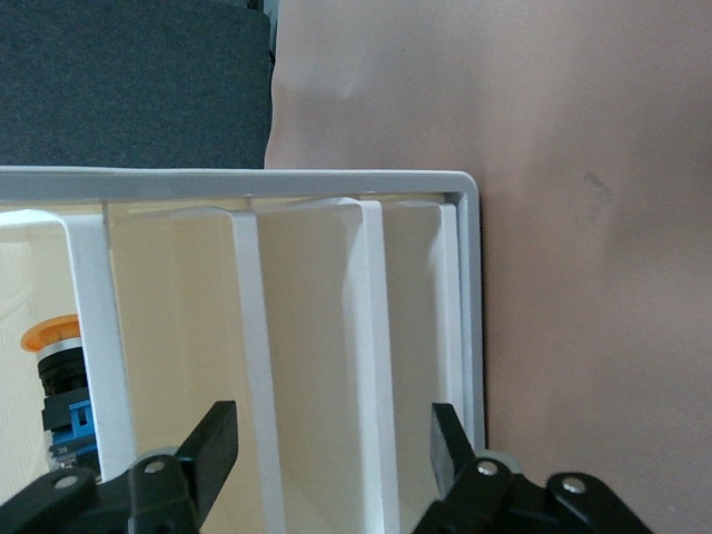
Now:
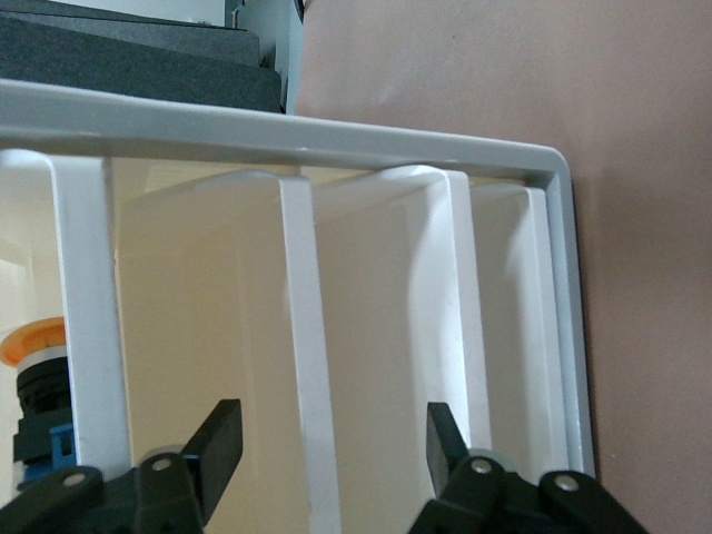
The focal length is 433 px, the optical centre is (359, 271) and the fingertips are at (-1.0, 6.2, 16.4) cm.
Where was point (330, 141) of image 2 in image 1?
[270, 187]
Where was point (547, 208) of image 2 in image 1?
[457, 222]
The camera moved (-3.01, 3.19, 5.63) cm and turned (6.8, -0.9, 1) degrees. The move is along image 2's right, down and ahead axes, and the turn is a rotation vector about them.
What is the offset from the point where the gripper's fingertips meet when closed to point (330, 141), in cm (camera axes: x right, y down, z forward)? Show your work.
Match in image 1: (270, 187)
Lens distortion: small
Corrected for the turn = (270, 187) rotated by (-6.8, 0.9, -1) degrees = (277, 241)
Parallax in y = 241 - 141 = 100 px
Pixels from centre = 241 - 271 = -30 px
Depth = (focal length * move down - pixels from centre * move ahead) / parallax = (433 * 3.19 - (-30) * 5.63) / 100 = (1381.27 - (-168.9)) / 100 = 1550.17 / 100 = 15.5 cm
Right of the camera = (x - centre x) * depth / focal length = (330 - 359) * 15.5 / 433 = -1.0 cm
Down from the camera = (y - centre y) * depth / focal length = (141 - 271) * 15.5 / 433 = -4.7 cm
From the fingertips = (right, down, depth) - fingertips = (-1.0, -4.7, 15.5) - (-1.0, 6.2, 16.4) = (0.0, -10.9, -0.9) cm
Between the fingers? no
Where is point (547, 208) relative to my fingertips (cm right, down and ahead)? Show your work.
Match in image 1: (457, 222)
Lens distortion: small
Corrected for the turn = (457, 222) rotated by (-6.8, 0.9, -1) degrees = (463, 272)
Parallax in x = 463 - 547 = -84 px
Pixels from centre = 463 - 359 = 104 px
Depth = (focal length * move right - pixels from centre * move ahead) / parallax = (433 * (-3.01) - 104 * 5.63) / (-84) = (-1303.33 - 585.52) / (-84) = -1888.85 / (-84) = 22.5 cm
Right of the camera = (x - centre x) * depth / focal length = (547 - 359) * 22.5 / 433 = 9.8 cm
Down from the camera = (y - centre y) * depth / focal length = (208 - 271) * 22.5 / 433 = -3.3 cm
From the fingertips = (right, down, depth) - fingertips = (9.8, -3.3, 22.5) - (-1.0, 6.2, 16.4) = (10.8, -9.5, 6.1) cm
Between the fingers? no
